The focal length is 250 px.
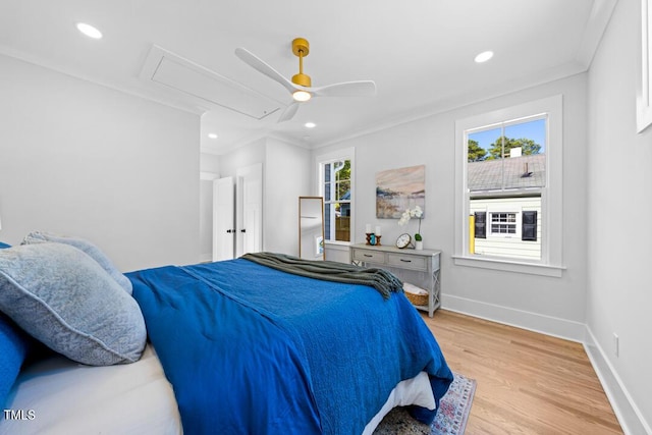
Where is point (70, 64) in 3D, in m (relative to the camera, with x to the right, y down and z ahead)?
(-2.39, -1.43, 2.38)

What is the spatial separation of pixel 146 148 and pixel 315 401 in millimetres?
3216

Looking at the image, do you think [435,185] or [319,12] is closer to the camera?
[319,12]

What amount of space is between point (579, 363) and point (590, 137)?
76.8 inches

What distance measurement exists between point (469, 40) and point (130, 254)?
3.86m

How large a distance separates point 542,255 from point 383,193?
1.96 m

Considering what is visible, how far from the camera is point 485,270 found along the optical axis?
9.65 feet

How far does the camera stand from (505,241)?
2873mm

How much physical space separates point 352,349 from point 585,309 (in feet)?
8.72

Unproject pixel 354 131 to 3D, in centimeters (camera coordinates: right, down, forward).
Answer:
(46, -139, 414)

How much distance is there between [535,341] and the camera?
2428 mm

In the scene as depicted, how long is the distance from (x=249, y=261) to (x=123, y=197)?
5.53 feet

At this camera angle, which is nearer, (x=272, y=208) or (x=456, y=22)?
(x=456, y=22)

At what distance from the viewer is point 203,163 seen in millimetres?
5336

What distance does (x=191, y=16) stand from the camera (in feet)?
6.10

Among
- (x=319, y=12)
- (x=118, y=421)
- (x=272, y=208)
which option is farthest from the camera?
(x=272, y=208)

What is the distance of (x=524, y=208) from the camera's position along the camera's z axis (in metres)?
2.75

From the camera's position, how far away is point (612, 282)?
1.78 m

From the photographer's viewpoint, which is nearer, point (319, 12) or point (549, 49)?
point (319, 12)

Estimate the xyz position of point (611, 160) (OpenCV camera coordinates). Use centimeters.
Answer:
(201, -40, 179)

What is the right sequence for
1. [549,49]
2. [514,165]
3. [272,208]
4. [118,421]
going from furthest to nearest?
[272,208]
[514,165]
[549,49]
[118,421]

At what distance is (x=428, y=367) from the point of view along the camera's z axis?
1.44 meters

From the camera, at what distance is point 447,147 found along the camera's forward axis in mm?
3207
